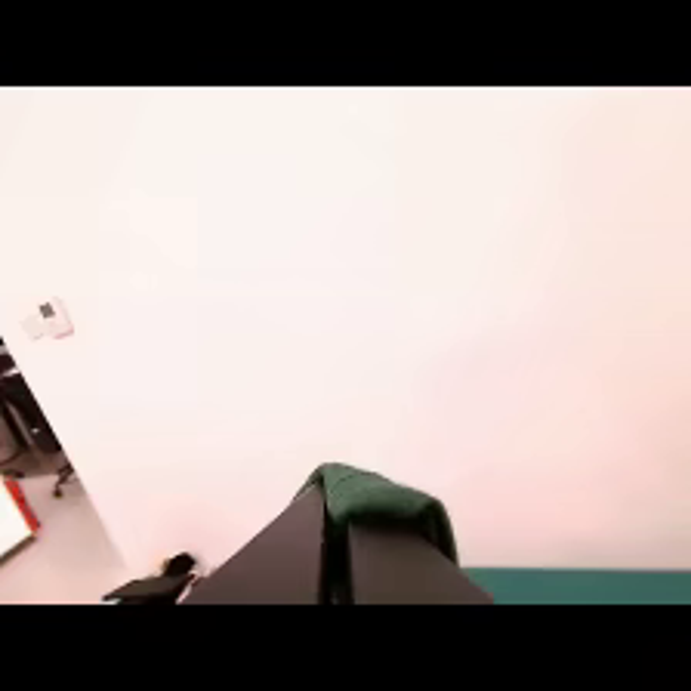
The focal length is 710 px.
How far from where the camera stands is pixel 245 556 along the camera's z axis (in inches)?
5.72

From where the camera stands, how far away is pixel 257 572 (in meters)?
0.138

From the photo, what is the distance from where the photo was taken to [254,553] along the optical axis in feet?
0.482
